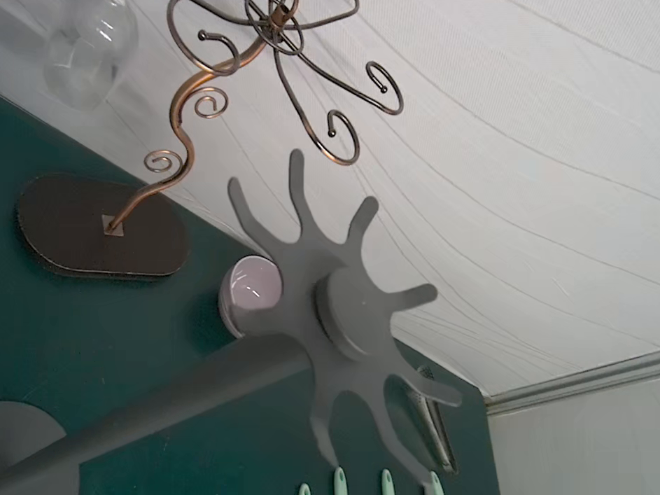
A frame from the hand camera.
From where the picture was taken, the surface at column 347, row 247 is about 16 centimetres away.
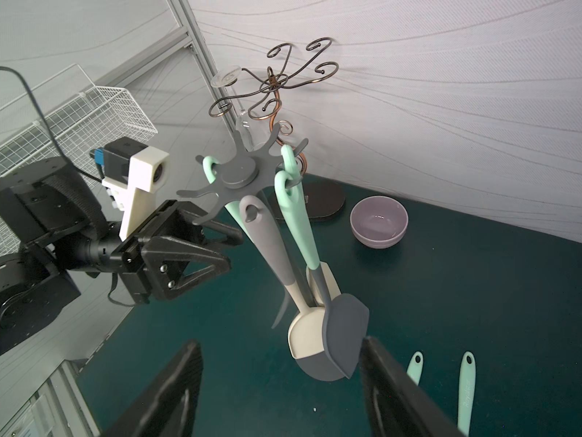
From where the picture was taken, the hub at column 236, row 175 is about 20 centimetres away.
